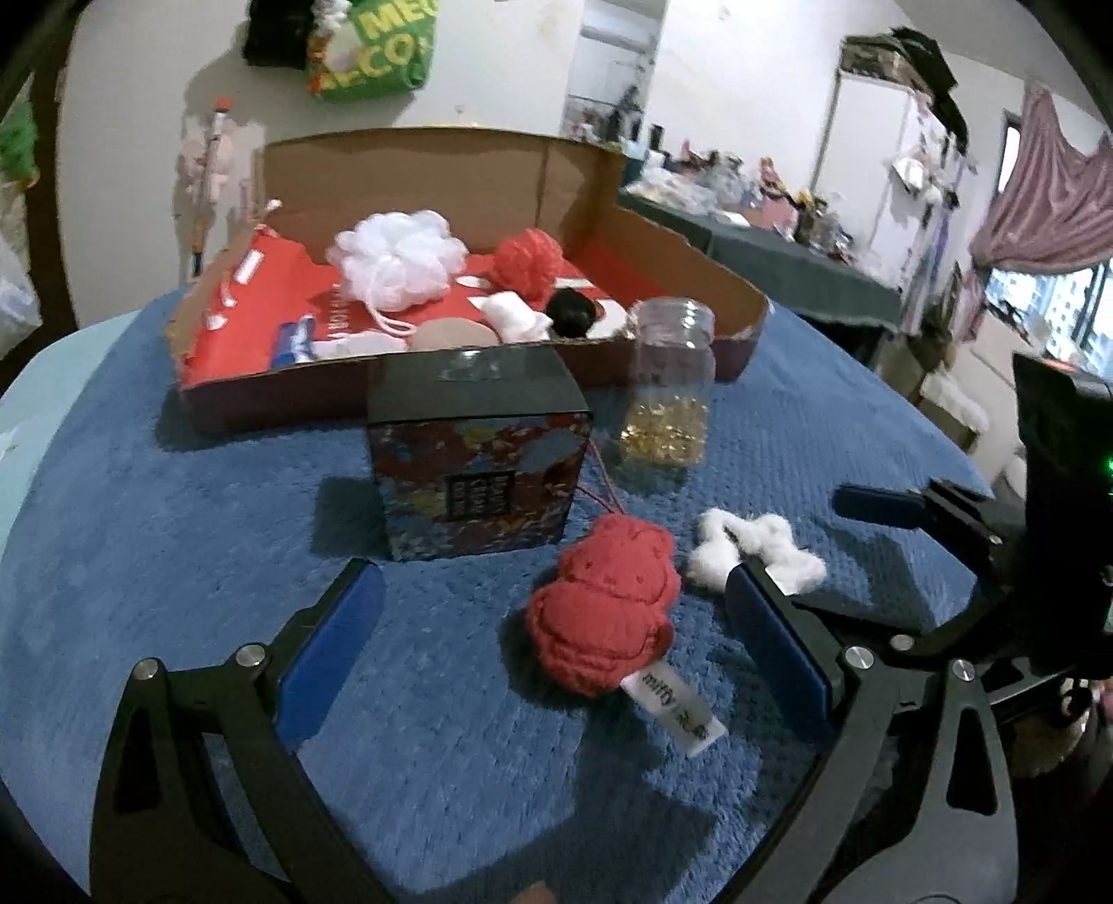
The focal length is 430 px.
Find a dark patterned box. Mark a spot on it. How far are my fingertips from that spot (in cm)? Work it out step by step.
Where the fingertips would meet: at (551, 555), depth ≈ 13.1 cm
Dark patterned box: at (481, 472), depth ≈ 13.0 cm
Forward = object depth − fingertip depth = 13.0 − 13.1 = -0.1 cm
Right of the fingertips ≈ -2.2 cm
Down from the fingertips ≈ -2.6 cm
Straight-line distance = √(forward² + right² + down²) = √((-0.1)² + (-2.2)² + (-2.6)²) = 3.4 cm
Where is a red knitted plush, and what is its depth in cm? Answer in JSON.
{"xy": [606, 612], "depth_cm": 11.6}
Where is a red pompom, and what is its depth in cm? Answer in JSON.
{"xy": [529, 260], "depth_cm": 31.4}
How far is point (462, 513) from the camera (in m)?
0.14
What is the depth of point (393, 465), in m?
0.12
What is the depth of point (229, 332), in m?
0.20
